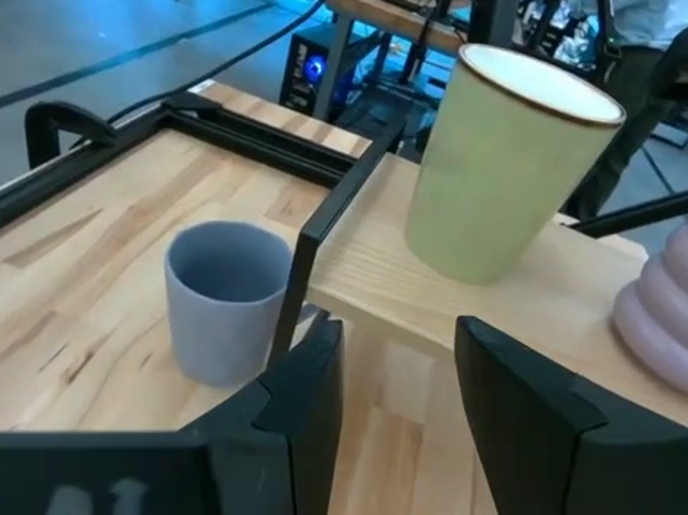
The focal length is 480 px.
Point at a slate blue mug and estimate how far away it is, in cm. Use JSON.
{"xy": [227, 261], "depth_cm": 36.5}
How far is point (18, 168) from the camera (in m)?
1.73
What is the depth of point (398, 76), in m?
3.10
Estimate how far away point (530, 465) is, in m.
0.07
